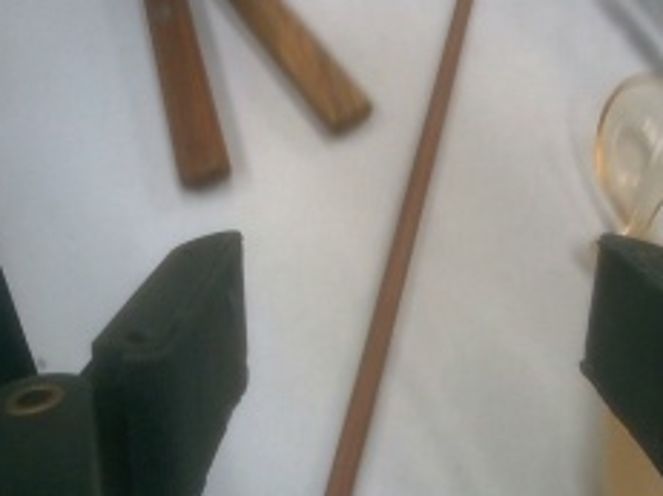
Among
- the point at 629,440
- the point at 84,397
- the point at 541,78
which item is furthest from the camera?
the point at 541,78

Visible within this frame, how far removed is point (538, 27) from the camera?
0.211m

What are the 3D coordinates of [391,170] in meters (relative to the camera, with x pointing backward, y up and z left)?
(-0.199, 0.025, -0.020)

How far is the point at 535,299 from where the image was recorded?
18.5 centimetres

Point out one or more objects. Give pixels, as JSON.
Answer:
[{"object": "clear amber spoon", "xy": [641, 147]}]

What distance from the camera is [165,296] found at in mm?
81

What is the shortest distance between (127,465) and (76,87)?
0.573 feet

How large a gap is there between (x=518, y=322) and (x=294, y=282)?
6.8cm

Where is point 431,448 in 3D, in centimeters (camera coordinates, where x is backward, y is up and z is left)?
(-17.5, -5.6, -2.8)

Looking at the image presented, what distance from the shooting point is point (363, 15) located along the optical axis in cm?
21.6

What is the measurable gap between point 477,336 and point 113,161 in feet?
0.418

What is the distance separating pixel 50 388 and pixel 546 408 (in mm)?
144

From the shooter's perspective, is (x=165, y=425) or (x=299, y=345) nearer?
(x=165, y=425)

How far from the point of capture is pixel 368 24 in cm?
21.5

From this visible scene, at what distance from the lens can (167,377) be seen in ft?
0.226

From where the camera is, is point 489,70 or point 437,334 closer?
point 437,334

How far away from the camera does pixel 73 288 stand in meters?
0.193

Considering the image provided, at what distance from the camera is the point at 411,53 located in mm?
211
